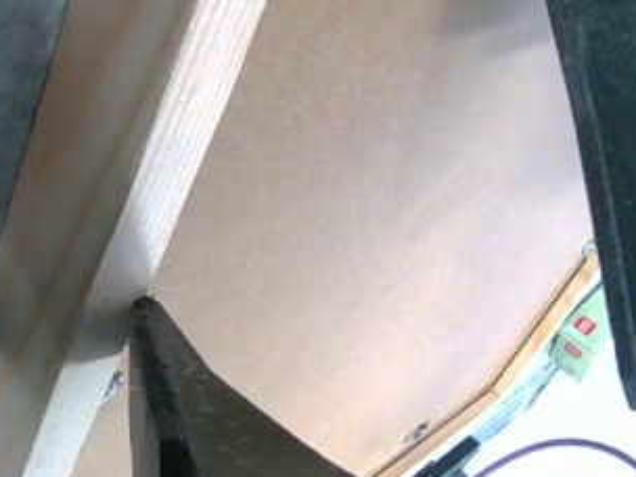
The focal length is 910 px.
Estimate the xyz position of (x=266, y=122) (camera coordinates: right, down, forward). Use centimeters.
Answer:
(-0.9, -2.0, 15.8)

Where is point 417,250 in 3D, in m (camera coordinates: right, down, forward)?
(0.028, 0.003, 0.286)

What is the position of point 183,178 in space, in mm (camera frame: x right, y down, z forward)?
(-20, -9, 133)

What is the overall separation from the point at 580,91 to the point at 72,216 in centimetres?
8.7

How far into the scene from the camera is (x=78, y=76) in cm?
12.0

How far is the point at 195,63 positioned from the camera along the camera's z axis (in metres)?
0.116

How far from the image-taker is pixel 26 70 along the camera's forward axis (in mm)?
118

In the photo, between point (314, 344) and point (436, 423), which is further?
point (436, 423)

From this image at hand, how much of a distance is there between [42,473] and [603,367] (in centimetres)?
66.6

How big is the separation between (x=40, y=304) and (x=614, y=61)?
3.93 inches

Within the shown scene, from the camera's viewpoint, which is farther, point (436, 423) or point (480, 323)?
point (436, 423)

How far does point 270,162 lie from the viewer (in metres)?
0.170

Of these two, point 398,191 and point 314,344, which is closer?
point 398,191

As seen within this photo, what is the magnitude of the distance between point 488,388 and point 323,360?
0.337 metres

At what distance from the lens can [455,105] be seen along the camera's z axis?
0.227 m

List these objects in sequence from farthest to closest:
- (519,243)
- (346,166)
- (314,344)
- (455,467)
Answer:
(455,467), (519,243), (314,344), (346,166)

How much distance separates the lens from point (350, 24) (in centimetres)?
16.0

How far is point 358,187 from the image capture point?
0.213m

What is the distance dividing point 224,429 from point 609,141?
0.100m

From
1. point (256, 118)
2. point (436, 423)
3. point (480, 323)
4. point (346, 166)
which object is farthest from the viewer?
point (436, 423)

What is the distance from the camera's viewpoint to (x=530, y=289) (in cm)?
48.5

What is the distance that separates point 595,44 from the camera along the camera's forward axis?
0.159 metres

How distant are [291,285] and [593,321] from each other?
0.578 meters
